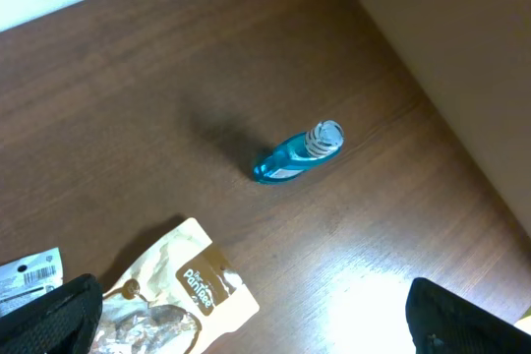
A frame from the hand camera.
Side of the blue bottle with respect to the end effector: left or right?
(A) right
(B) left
A
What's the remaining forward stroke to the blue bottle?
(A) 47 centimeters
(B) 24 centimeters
B
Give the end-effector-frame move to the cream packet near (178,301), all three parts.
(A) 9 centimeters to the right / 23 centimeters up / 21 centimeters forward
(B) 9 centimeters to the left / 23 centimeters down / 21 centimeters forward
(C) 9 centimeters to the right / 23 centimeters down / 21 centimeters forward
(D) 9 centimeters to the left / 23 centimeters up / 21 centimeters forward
B
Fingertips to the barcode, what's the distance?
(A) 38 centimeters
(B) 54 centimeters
A
